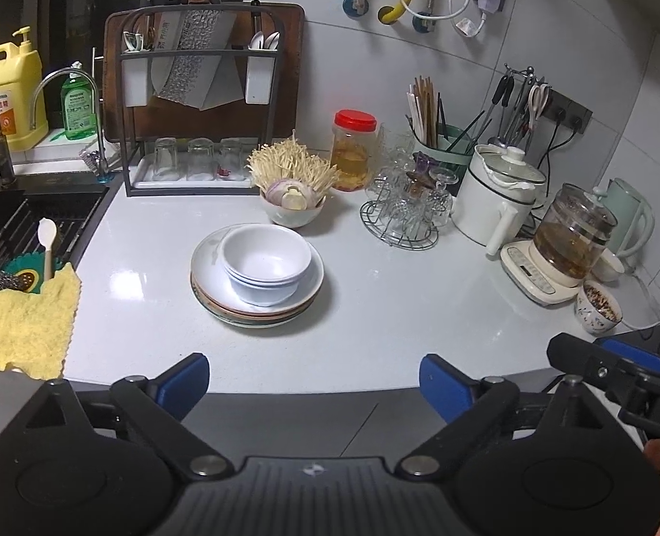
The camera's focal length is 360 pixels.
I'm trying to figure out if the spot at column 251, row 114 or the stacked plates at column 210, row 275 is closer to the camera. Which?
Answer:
The stacked plates at column 210, row 275
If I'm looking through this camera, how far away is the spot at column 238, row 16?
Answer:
Approximately 518 millimetres
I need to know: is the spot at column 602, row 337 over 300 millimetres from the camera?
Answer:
Yes
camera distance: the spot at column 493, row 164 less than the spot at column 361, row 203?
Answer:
Yes
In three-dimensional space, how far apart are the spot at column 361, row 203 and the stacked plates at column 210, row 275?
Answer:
Approximately 408 millimetres
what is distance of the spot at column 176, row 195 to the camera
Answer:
Approximately 674 millimetres
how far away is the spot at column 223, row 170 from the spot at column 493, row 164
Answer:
Approximately 567 millimetres
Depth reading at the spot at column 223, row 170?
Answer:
Approximately 722 millimetres
